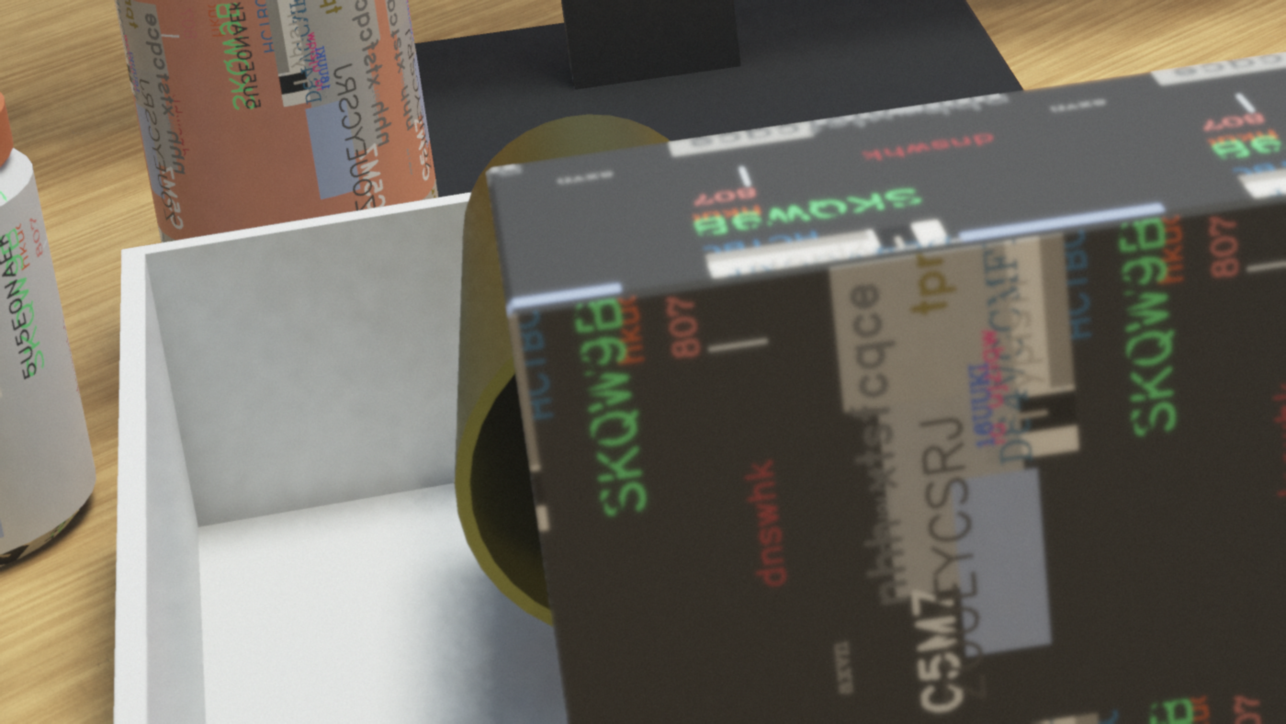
Question: Which one is deeper in the image, pixel x=98, y=620 or pixel x=34, y=103?
a. pixel x=34, y=103
b. pixel x=98, y=620
Answer: a

Question: the depth at pixel x=475, y=655?
a. 15 centimeters
b. 32 centimeters
c. 69 centimeters
Answer: c

Question: Say the depth of pixel x=498, y=329.
a. 62 centimeters
b. 41 centimeters
Answer: a

Question: From the camera's point of view, which is nearer: pixel x=28, y=547 or pixel x=1217, y=673?
a. pixel x=28, y=547
b. pixel x=1217, y=673
Answer: b

Question: What's the as-the-crow-flies distance from pixel x=28, y=547 to pixel x=475, y=655?
a. 14 centimeters
b. 8 centimeters
Answer: a

Question: So how far is pixel x=466, y=107 from pixel x=498, y=329?
a. 41 centimeters
b. 25 centimeters
Answer: a

